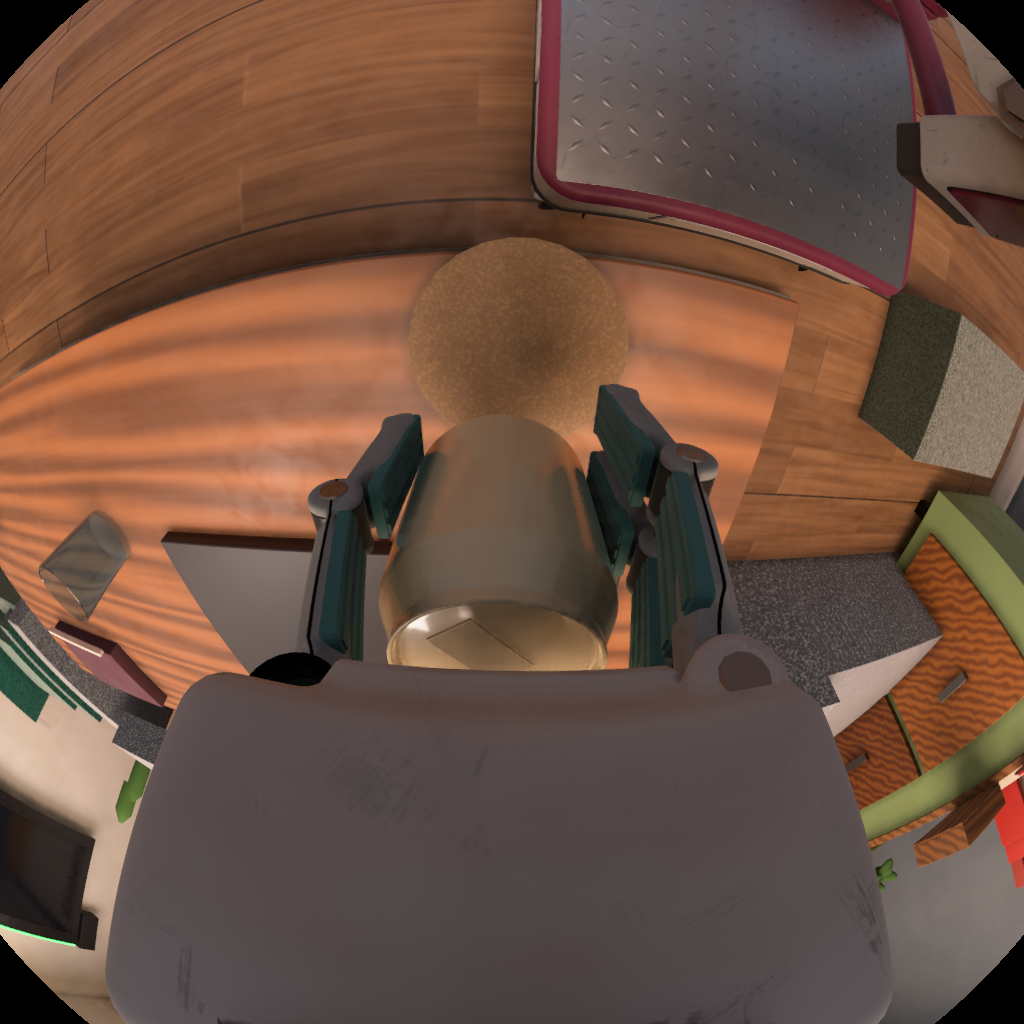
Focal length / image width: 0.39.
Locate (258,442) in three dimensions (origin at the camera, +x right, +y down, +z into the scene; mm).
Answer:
(-162, -44, 218)

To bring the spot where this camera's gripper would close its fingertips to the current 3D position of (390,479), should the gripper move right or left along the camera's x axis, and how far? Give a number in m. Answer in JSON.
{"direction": "left", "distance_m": 0.031}

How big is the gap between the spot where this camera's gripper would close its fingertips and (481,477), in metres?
0.029

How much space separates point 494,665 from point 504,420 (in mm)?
78

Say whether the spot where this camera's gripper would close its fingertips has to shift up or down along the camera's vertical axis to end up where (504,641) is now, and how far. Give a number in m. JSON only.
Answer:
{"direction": "down", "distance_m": 0.047}

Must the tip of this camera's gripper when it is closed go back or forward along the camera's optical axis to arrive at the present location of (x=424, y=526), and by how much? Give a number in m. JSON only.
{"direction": "back", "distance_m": 0.036}

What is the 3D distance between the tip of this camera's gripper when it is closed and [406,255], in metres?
0.122

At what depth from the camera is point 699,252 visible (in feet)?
1.673

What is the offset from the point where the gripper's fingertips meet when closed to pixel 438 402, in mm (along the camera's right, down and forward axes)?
(-36, -39, 70)

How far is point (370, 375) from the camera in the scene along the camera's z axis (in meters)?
0.198

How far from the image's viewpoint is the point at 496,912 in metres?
0.020

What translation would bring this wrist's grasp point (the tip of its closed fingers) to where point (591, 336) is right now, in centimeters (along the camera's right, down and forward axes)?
(4.0, -6.8, 5.0)

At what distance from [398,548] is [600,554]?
5.0 centimetres

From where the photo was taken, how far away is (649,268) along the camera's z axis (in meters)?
0.165

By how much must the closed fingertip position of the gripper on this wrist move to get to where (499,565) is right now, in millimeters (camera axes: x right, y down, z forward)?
(-1, 28, -47)

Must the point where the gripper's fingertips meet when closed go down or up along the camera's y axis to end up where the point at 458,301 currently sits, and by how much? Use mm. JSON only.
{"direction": "up", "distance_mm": 81}

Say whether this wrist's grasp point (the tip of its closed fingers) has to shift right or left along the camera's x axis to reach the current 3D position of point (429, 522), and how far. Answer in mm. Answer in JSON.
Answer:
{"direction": "left", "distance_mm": 18}

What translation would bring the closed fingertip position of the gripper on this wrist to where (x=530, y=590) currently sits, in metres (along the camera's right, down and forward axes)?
(0.005, 0.033, -0.049)

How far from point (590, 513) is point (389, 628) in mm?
62

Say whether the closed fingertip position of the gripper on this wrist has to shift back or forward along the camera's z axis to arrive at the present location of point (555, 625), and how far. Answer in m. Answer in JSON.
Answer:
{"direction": "back", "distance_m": 0.043}
